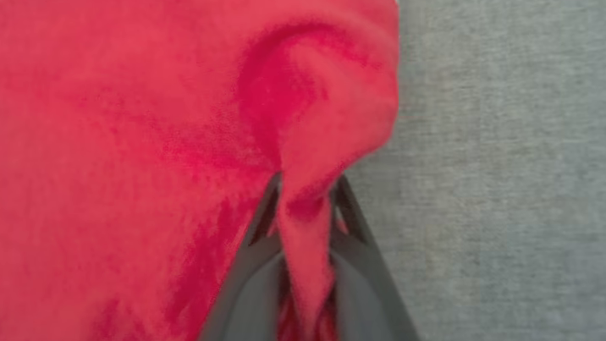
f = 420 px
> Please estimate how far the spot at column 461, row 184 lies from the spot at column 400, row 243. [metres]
0.023 m
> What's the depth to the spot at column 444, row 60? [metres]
0.123 m
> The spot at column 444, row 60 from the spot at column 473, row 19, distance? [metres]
0.015 m
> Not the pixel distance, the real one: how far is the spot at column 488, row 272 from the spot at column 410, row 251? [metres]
0.021 m
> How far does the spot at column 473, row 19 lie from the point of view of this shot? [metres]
0.123 m
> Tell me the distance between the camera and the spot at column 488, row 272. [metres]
0.113 m
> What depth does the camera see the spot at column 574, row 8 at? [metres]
0.117 m
